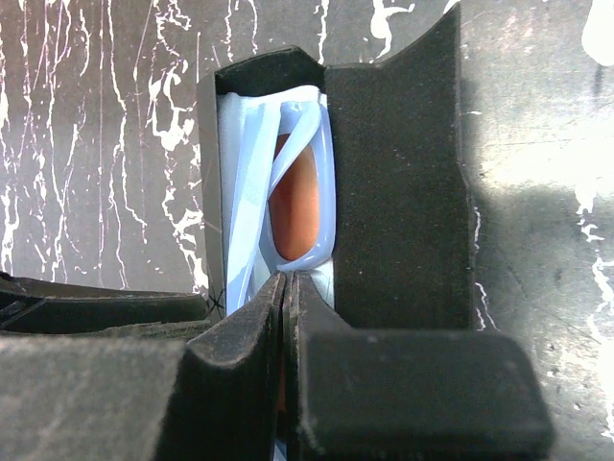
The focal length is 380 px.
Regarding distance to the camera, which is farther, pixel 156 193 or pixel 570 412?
pixel 156 193

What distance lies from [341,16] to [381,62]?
31 millimetres

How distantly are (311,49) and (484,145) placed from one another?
0.263ft

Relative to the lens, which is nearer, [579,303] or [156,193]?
[579,303]

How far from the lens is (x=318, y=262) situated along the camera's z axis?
0.145 m

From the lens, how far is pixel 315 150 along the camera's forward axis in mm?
134

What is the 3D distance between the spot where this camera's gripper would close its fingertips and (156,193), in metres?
0.102

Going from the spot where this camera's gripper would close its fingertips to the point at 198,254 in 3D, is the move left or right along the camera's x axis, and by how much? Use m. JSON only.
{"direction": "left", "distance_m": 0.048}

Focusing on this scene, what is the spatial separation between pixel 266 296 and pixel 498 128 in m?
0.093

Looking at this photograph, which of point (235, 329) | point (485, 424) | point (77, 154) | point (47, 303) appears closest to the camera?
point (485, 424)

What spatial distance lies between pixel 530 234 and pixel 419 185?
3.8 cm

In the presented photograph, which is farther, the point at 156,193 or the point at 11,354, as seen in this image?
the point at 156,193

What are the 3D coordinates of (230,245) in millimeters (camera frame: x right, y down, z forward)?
(-28, 4, 135)

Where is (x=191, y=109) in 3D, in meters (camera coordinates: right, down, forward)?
(-0.059, -0.063, 0.191)

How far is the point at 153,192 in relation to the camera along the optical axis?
0.682ft

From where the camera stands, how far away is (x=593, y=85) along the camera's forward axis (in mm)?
111

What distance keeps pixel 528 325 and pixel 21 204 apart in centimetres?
33.3

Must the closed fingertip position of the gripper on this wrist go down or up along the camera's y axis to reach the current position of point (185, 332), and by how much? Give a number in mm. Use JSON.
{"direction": "down", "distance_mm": 23}

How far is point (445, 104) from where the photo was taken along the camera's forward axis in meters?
0.122

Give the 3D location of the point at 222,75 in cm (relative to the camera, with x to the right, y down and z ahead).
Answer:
(-3.2, -5.9, 13.9)

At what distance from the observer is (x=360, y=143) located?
0.448ft

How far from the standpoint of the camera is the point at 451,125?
4.83 inches

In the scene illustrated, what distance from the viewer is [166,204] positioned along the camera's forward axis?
20.3 cm

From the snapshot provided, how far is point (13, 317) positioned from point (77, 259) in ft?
0.428

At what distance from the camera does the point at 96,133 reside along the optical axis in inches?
9.12

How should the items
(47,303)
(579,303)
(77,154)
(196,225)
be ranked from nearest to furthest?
(579,303) < (47,303) < (196,225) < (77,154)

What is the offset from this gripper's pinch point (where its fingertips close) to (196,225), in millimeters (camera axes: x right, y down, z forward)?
(-49, -21, 44)
